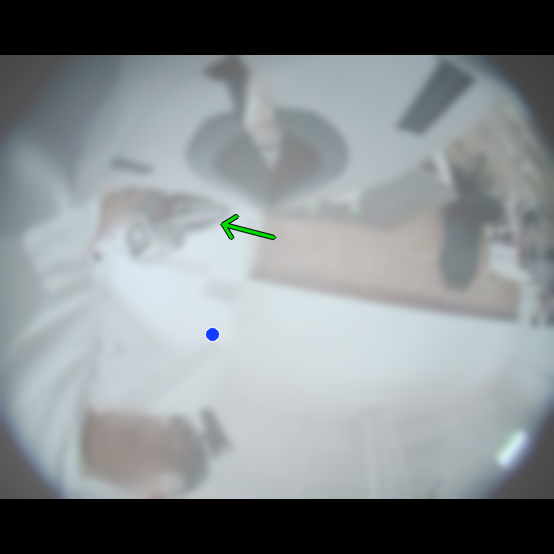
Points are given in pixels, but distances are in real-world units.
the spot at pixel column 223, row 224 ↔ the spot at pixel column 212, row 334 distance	110 centimetres
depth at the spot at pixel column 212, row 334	120 centimetres
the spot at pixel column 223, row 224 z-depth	123 centimetres
